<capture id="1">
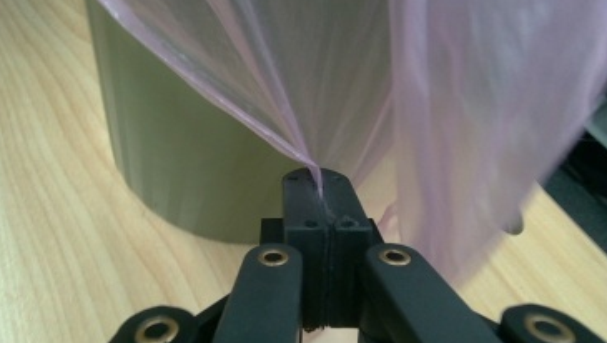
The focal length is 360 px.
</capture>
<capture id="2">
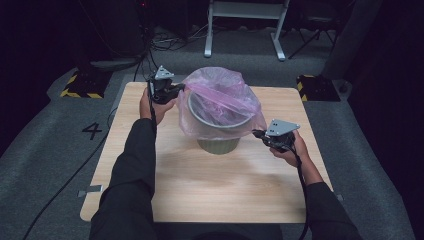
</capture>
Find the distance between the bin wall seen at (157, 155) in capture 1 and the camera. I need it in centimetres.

16.0cm

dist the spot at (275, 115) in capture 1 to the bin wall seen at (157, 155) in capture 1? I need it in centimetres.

8.1cm

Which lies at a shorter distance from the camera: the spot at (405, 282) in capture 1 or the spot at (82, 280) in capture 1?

the spot at (405, 282) in capture 1

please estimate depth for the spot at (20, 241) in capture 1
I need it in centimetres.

16.6cm

